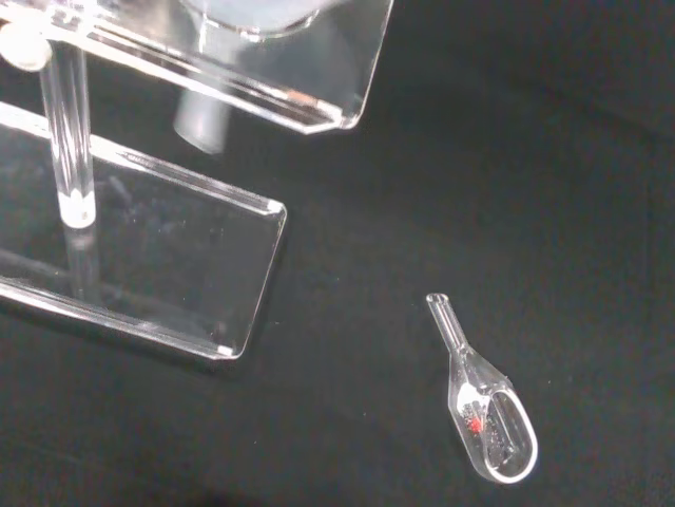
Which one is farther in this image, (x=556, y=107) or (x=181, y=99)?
(x=556, y=107)

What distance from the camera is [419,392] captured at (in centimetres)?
35.0

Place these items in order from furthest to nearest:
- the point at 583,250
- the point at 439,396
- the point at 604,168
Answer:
the point at 604,168
the point at 583,250
the point at 439,396

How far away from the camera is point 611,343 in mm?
404

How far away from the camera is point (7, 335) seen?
300 mm

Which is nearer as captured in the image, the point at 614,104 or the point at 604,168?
the point at 604,168

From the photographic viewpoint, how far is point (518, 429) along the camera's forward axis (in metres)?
0.341

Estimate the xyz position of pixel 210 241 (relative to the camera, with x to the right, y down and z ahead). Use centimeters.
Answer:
(-7.0, -0.7, 34.9)

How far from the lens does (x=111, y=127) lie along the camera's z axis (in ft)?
1.190

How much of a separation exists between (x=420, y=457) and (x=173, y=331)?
0.465 ft

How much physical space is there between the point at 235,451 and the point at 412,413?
0.096m

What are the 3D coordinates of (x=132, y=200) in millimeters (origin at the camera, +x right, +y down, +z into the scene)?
(-111, -29, 345)

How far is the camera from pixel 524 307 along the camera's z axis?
39.5 cm

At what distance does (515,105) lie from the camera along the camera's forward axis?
0.470 metres

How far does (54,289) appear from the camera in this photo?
1.028 ft

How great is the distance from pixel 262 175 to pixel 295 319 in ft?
0.297

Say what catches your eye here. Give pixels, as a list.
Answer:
- small clear glass scoop [484, 413]

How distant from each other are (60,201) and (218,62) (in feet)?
0.574
